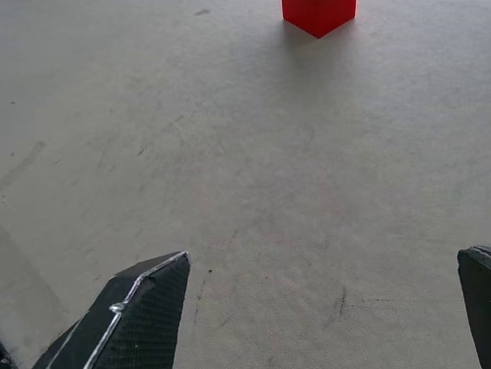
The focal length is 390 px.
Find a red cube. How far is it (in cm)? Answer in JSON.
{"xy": [318, 5], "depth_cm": 21.2}
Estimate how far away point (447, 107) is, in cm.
18.5
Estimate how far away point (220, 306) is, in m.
0.14
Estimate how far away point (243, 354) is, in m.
0.13
